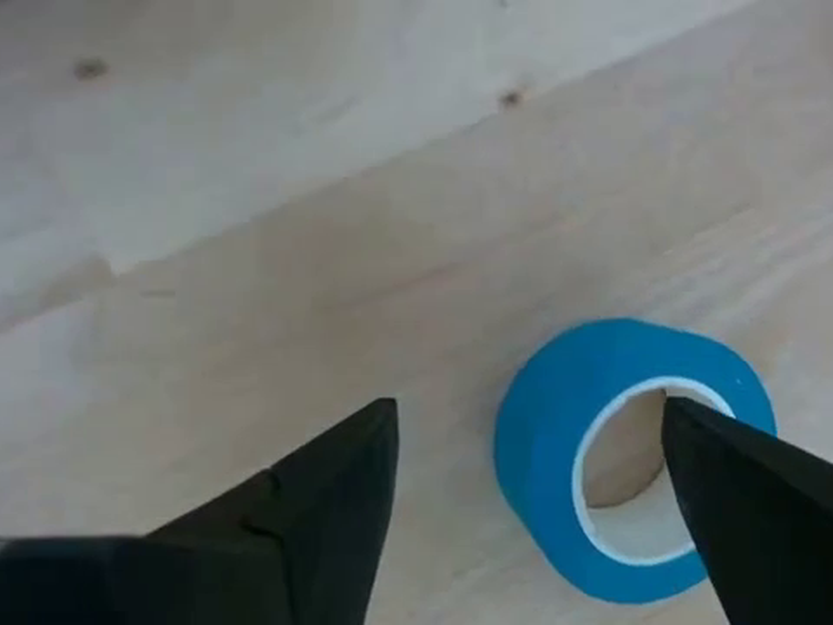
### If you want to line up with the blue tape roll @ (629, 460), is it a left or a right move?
Right.

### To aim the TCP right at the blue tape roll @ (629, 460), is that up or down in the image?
Down.

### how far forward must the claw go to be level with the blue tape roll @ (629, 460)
2.8 cm.

